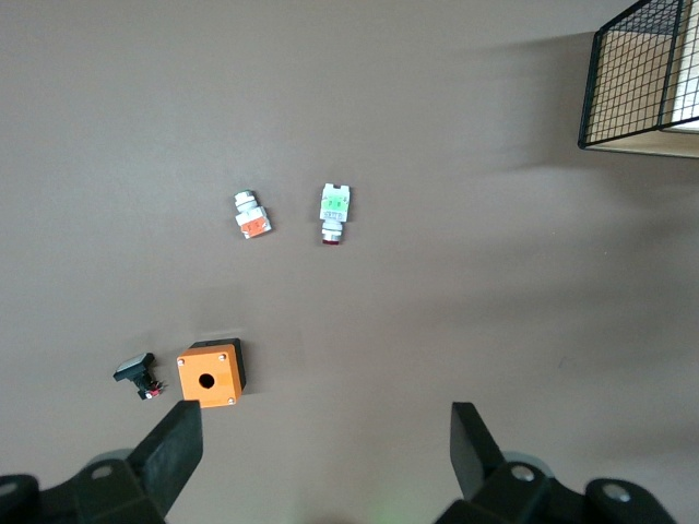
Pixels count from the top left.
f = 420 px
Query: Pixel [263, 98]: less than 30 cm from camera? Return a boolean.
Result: False
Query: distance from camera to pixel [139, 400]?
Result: 64.8 cm
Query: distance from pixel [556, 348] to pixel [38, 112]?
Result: 82.4 cm
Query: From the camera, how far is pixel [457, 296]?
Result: 63.1 cm
